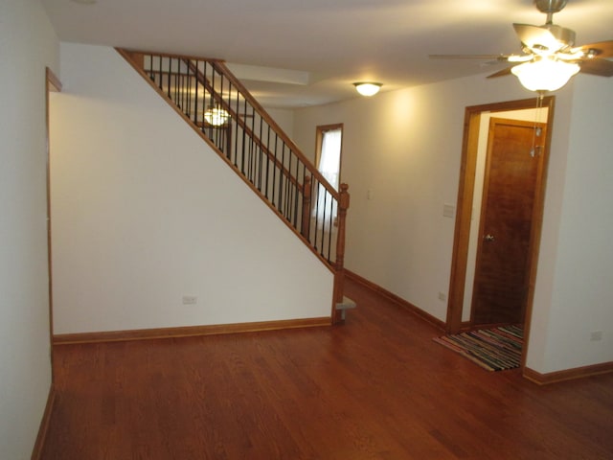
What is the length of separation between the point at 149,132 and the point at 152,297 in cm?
144

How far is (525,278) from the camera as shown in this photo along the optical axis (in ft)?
16.8

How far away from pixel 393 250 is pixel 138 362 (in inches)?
124

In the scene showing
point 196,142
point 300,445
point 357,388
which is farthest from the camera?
point 196,142

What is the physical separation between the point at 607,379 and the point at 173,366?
3.46 m

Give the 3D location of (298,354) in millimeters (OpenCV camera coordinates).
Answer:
(-69, 1054, 4070)

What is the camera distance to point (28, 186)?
2.39m

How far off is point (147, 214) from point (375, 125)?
10.4 ft

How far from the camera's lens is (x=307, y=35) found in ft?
11.0

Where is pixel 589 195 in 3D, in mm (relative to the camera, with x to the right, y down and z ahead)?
(2127, -263, 3600)

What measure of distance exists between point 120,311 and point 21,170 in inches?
86.4

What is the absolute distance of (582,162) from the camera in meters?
3.53

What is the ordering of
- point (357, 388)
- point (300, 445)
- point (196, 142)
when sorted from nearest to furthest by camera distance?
point (300, 445) → point (357, 388) → point (196, 142)

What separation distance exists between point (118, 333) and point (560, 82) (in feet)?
12.4

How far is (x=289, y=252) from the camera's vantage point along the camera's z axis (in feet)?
15.2

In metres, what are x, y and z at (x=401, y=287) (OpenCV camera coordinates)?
(1.10, 0.67, 5.54)

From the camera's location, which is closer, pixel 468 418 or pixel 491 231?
pixel 468 418

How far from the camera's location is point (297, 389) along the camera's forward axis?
3.43 metres

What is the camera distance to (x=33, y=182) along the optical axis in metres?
2.53

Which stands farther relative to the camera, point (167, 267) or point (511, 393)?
point (167, 267)

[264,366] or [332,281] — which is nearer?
[264,366]

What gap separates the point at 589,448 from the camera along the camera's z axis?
2.88 metres

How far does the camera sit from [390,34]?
3.16 metres
